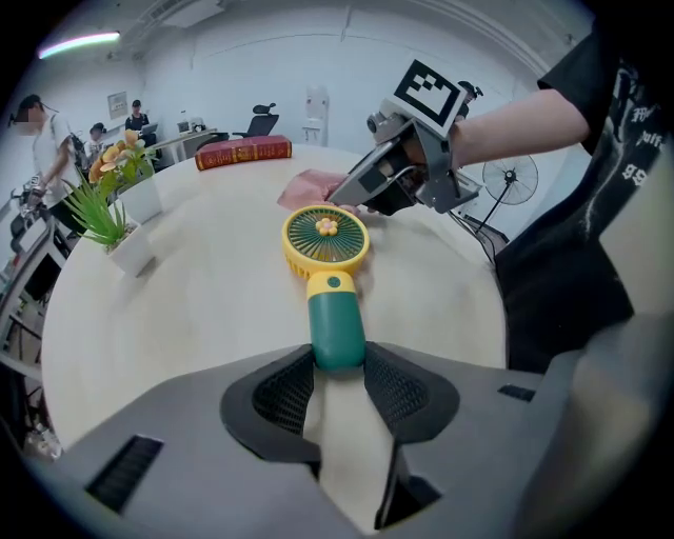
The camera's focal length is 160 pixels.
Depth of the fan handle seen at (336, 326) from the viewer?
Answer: ~0.112 meters
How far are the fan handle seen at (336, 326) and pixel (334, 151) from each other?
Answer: ~0.686 meters
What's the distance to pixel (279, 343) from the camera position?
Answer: ~0.111 meters
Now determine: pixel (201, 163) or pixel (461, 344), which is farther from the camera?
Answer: Pixel (201, 163)
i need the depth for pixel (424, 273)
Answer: ~0.185 meters
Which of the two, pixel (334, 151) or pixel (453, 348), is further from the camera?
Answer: Pixel (334, 151)
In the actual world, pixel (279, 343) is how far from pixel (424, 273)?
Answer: ~0.178 meters
